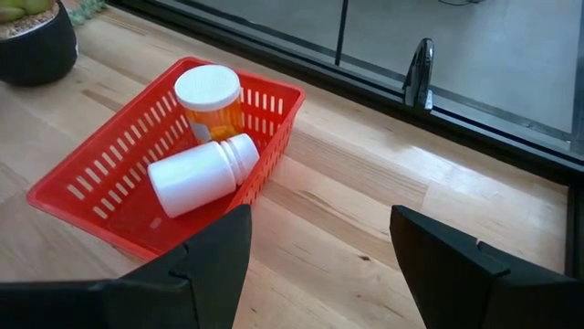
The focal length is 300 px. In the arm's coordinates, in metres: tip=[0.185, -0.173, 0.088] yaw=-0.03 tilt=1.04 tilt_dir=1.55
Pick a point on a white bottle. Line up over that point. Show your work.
White bottle: pixel (197, 175)
Where the gripper would land: (318, 294)
Gap right in the picture ≈ -0.079 m
Gap up in the picture ≈ 0.063 m
Picture right, in the arm's axes = (cos(yaw), sin(yaw)) = (cos(-0.03), sin(-0.03)) = (1.000, -0.030)
Picture up, in the arm's axes = (-sin(yaw), cos(yaw)) = (0.030, 1.000)
Move = gap right · picture right + gap up · picture up = -0.079 · (1.000, -0.030) + 0.063 · (0.030, 1.000) = (-0.077, 0.065) m
Goal = tip + move = (0.185, -0.173) + (-0.077, 0.065) = (0.108, -0.108) m
Length of the move = √((-0.077)² + 0.065²) = 0.101 m
Lined up already (within 0.02 m)? 0.101 ≥ 0.02, so no
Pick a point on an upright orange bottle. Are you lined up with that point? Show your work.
Upright orange bottle: pixel (209, 96)
Where the gripper would land: (318, 294)
Gap right in the picture ≈ -0.071 m
Gap up in the picture ≈ 0.106 m
Picture right, in the arm's axes = (cos(yaw), sin(yaw)) = (cos(-0.03), sin(-0.03)) = (1.000, -0.030)
Picture up, in the arm's axes = (-sin(yaw), cos(yaw)) = (0.030, 1.000)
Move = gap right · picture right + gap up · picture up = -0.071 · (1.000, -0.030) + 0.106 · (0.030, 1.000) = (-0.068, 0.108) m
Goal = tip + move = (0.185, -0.173) + (-0.068, 0.108) = (0.117, -0.065) m
Length of the move = √((-0.068)² + 0.108²) = 0.128 m
Lined up (within 0.02 m)? 0.128 ≥ 0.02, so no
